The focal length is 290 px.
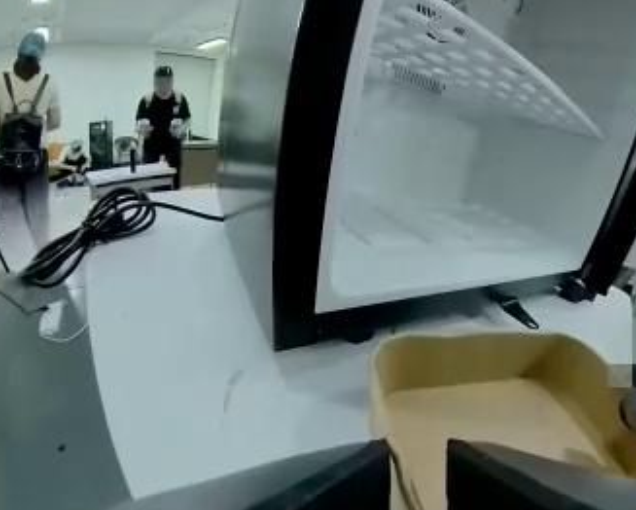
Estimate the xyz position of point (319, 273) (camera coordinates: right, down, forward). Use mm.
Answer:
(1, 9, 146)

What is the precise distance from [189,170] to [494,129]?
14.655ft

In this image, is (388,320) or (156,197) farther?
(156,197)

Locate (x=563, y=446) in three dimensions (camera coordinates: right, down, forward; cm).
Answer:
(13.0, 10.7, 10.3)

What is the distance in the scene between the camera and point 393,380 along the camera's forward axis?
140 millimetres

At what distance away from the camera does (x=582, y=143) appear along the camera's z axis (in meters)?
0.277

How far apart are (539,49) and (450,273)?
1.346 ft

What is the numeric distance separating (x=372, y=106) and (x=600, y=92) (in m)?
0.300

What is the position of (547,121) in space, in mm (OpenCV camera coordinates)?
(287, -193, 300)

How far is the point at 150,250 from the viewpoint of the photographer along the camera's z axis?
30.8 cm

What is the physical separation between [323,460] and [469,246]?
24.5 cm

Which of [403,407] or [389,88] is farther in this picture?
[389,88]

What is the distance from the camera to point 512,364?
143mm

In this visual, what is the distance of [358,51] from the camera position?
0.352 ft

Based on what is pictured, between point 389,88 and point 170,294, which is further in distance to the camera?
point 389,88

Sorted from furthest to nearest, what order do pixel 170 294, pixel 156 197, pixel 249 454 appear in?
pixel 156 197
pixel 170 294
pixel 249 454

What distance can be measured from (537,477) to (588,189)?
0.399 metres

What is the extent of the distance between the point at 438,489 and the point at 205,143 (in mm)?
4892

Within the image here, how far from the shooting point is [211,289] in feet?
0.824

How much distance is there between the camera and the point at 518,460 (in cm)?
6.0

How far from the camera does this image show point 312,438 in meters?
0.135

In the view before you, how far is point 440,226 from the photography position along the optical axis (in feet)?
0.992

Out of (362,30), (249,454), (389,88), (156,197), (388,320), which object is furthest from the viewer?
(156,197)
